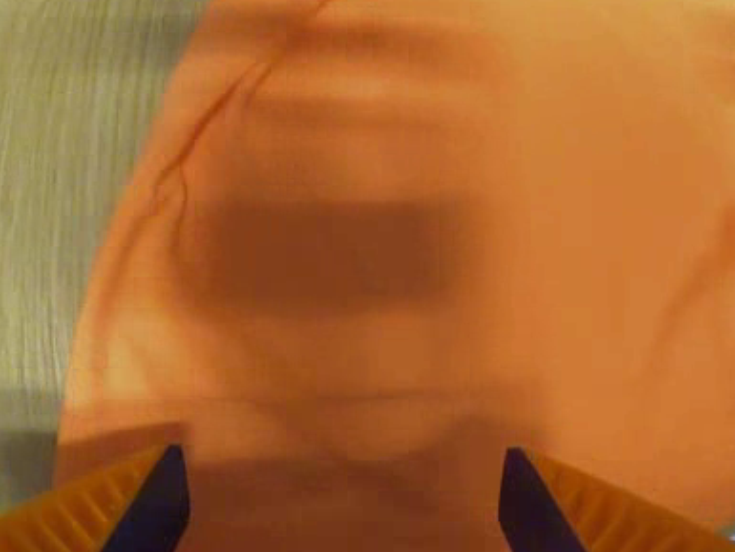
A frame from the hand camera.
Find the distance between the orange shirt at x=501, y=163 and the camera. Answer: Around 8.0 in.
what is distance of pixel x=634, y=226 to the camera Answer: Pixel x=634, y=226 sits about 8.2 in away.
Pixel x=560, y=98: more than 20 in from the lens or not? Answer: No
